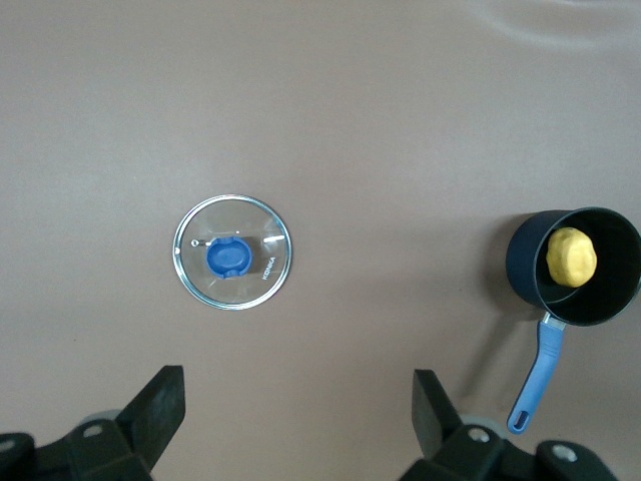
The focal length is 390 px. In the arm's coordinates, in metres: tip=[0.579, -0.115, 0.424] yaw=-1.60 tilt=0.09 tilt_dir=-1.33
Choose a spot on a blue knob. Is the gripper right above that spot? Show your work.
Blue knob: pixel (227, 253)
Going straight down, the gripper lands at: (292, 267)
Gap right in the image ≈ -0.089 m
Gap up in the image ≈ 0.028 m
Image right, in the arm's axes = (cos(yaw), sin(yaw)) = (cos(-1.60), sin(-1.60)) = (-0.029, -1.000)
Image up, in the arm's axes = (-sin(yaw), cos(yaw)) = (1.000, -0.029)
Move = gap right * image right + gap up * image up = -0.089 * (-0.029, -1.000) + 0.028 * (1.000, -0.029) = (0.031, 0.088) m
Target = tip + move = (0.579, -0.115) + (0.031, 0.088) = (0.610, -0.027) m
Length of the move = sqrt(0.031^2 + 0.088^2) = 0.093 m
Lined up (within 0.02 m)? 0.093 >= 0.02, so no
